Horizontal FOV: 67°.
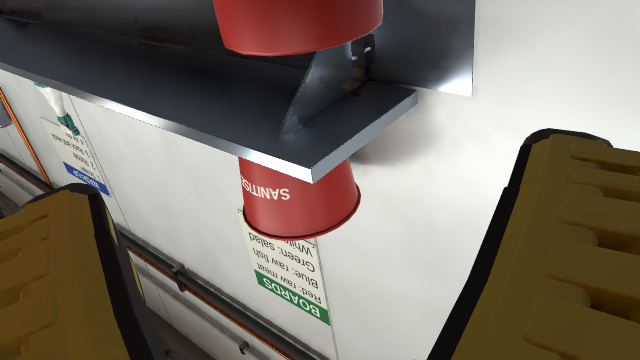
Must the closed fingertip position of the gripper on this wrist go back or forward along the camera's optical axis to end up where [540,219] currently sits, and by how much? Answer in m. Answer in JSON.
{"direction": "back", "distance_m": 0.036}

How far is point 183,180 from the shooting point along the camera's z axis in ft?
4.99

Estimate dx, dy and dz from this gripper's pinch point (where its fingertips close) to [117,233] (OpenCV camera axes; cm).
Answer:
(-4.8, 0.4, 0.1)

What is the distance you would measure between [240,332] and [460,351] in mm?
1939

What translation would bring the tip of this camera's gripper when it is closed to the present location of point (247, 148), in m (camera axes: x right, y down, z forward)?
(-0.100, -0.054, 0.565)

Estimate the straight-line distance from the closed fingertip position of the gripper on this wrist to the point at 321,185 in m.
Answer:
0.66

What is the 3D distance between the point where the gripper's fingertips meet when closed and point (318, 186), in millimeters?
654

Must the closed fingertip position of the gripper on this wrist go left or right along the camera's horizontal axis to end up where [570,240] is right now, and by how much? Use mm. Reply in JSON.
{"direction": "right", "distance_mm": 42}

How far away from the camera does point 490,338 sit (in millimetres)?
64

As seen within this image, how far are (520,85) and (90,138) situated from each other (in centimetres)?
170.7

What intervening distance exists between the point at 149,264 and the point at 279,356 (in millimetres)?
738

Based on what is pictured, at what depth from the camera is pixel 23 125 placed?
8.094 ft

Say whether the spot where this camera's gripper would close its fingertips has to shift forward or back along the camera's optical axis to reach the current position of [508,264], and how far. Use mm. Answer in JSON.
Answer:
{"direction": "back", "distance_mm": 42}

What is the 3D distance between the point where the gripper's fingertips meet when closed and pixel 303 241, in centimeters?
111.3

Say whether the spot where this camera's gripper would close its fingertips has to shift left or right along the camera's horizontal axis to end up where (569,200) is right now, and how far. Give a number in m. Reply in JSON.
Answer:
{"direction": "right", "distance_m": 0.045}

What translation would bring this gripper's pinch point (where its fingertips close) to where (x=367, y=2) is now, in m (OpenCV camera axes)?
(0.016, -0.063, 0.027)

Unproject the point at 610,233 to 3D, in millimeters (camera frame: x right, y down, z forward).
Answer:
(46, 9, 77)

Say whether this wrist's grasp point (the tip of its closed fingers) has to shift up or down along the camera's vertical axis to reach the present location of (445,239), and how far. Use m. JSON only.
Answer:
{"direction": "down", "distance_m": 0.100}

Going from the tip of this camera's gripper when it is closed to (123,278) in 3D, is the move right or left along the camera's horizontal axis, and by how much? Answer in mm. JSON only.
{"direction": "left", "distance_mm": 34}

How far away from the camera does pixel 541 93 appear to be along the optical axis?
637 millimetres
